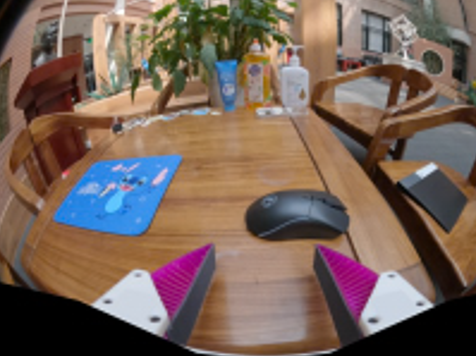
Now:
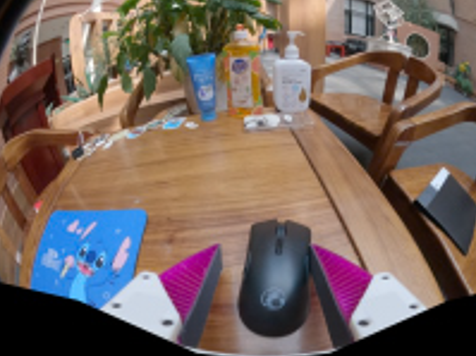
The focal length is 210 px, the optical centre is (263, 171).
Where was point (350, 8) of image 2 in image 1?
[367, 24]
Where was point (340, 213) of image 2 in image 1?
[314, 160]
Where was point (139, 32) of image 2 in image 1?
[171, 39]
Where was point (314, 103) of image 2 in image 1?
[321, 110]
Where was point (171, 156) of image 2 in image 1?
[200, 129]
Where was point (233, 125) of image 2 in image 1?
[247, 113]
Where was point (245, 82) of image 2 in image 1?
[258, 82]
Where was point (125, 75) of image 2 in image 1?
[155, 76]
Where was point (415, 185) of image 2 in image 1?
[400, 173]
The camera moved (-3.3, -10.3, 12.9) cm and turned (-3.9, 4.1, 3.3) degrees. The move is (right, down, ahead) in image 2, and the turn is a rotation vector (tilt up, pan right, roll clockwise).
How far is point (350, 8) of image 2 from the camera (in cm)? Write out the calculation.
Same point in image 1: (367, 24)
Lens distortion: too large to triangulate
Estimated depth ≈ 501.5 cm
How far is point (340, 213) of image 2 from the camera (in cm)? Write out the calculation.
Same point in image 1: (314, 160)
Lens distortion: too large to triangulate
Estimated depth ≈ 24.4 cm
